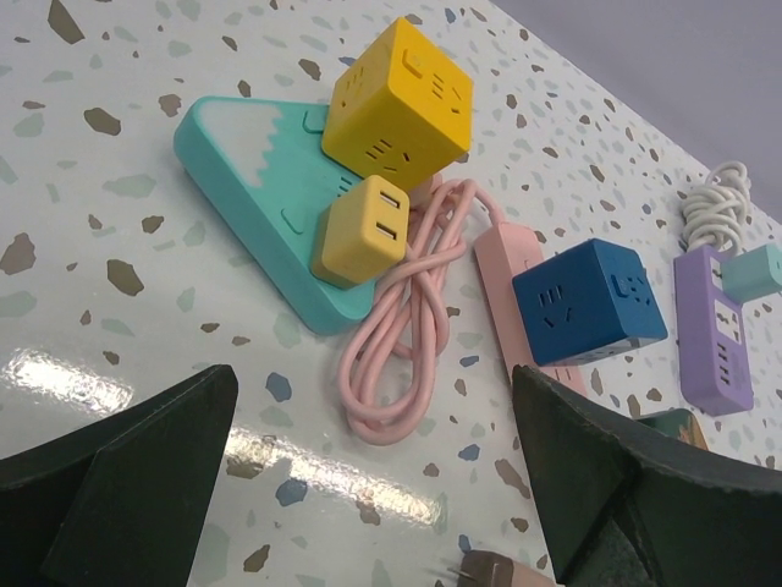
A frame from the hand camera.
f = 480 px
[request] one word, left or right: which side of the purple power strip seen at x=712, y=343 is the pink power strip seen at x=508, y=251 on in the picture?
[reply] Left
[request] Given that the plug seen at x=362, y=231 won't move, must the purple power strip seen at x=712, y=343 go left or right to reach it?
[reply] Left
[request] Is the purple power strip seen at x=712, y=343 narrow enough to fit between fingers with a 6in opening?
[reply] Yes
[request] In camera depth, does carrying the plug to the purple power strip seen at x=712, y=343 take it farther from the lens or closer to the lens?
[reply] Farther
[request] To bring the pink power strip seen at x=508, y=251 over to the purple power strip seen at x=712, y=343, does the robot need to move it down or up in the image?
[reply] Down
